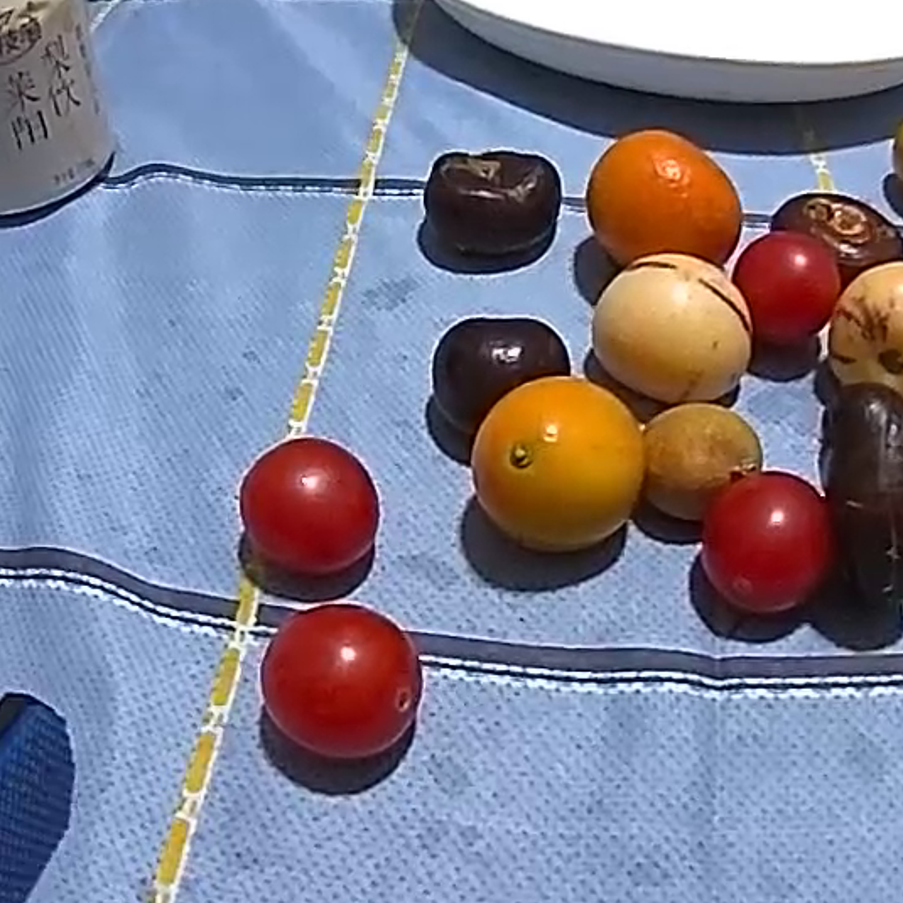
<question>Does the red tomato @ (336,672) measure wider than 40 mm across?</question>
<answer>no</answer>
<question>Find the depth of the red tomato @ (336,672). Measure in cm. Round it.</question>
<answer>19 cm</answer>
